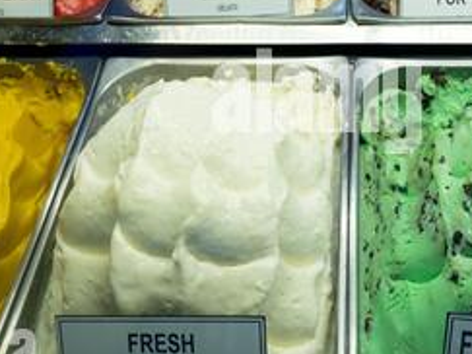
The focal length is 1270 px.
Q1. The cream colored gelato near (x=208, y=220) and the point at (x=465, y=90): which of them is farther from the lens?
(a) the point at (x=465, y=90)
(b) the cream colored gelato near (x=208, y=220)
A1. (a) the point at (x=465, y=90)

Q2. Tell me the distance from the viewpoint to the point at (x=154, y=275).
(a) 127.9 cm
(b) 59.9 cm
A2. (b) 59.9 cm

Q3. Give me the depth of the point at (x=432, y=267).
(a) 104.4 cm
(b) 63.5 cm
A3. (b) 63.5 cm

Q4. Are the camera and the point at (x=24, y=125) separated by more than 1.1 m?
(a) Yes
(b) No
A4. (b) No

